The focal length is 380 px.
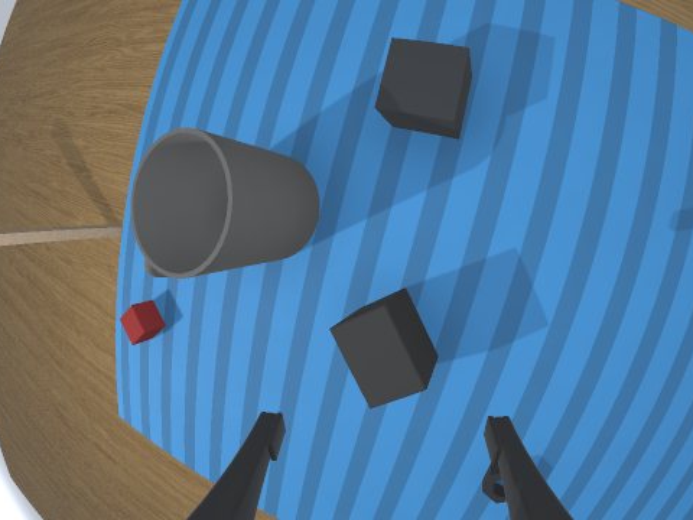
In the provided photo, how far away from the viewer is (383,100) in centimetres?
21.7

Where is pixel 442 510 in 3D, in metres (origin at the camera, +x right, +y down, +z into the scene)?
(0.081, 0.226, 0.280)

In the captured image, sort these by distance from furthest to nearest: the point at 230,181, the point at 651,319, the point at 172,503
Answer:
the point at 172,503 > the point at 651,319 > the point at 230,181

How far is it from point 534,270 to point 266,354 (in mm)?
231

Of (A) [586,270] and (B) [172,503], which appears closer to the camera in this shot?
(A) [586,270]

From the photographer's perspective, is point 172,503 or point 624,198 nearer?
point 624,198

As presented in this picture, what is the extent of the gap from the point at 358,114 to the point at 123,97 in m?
1.71

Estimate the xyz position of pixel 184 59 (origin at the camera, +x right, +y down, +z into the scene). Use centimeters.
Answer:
(-17.3, -20.4, 33.1)

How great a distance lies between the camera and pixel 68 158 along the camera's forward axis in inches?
64.89

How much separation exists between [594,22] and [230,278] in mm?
370

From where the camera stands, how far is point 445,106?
204 mm

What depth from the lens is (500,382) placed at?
0.26 meters

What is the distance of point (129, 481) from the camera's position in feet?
5.78

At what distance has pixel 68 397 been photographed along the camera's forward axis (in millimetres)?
1897

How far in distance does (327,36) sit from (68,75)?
7.636ft

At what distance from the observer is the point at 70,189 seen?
1.65 m

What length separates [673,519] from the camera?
20.1cm
